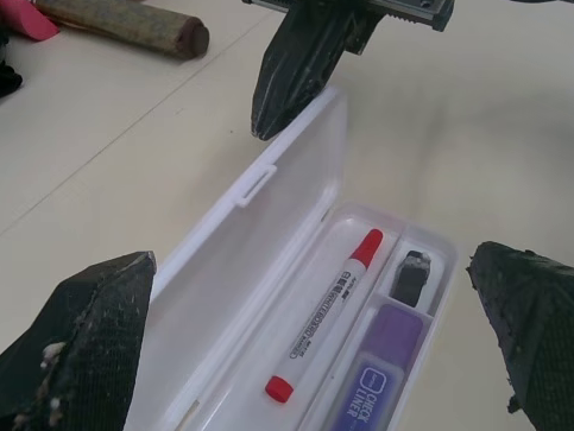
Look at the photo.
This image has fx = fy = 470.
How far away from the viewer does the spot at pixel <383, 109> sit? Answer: 39.7 cm.
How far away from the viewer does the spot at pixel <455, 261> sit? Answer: 29.8 cm.
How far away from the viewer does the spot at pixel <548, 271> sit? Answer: 7.8 cm.
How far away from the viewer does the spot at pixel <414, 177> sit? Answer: 34.6 cm.
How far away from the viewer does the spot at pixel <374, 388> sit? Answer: 23.0 cm.
